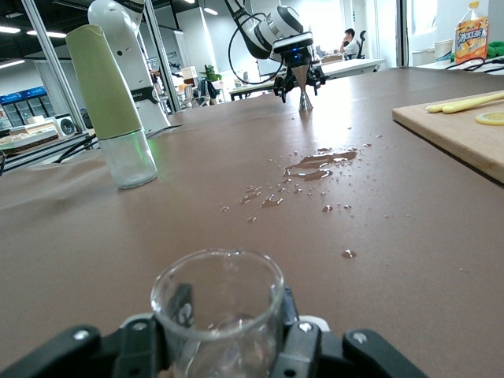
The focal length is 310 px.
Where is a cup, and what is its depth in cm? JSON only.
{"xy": [216, 301], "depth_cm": 14.9}
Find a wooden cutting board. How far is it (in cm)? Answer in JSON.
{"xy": [475, 142], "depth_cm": 31.3}
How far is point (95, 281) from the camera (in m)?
0.251
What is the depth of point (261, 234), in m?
0.269
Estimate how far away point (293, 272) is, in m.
0.210
